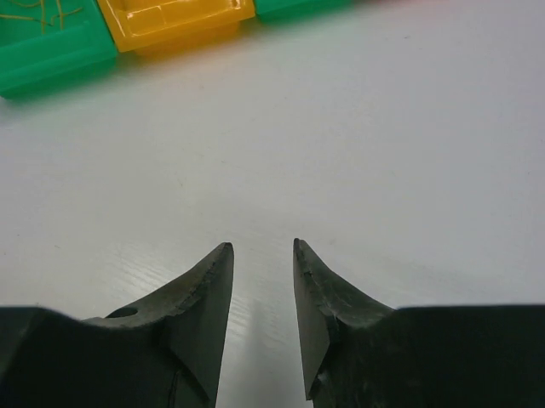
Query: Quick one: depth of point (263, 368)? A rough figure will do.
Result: 172 mm
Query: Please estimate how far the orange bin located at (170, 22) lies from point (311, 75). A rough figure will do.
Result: 124 mm
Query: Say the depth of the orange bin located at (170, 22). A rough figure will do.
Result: 275 mm
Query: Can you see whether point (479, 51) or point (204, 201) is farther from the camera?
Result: Point (479, 51)
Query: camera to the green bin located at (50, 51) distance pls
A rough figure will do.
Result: 259 mm
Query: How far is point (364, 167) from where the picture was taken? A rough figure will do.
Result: 232 mm
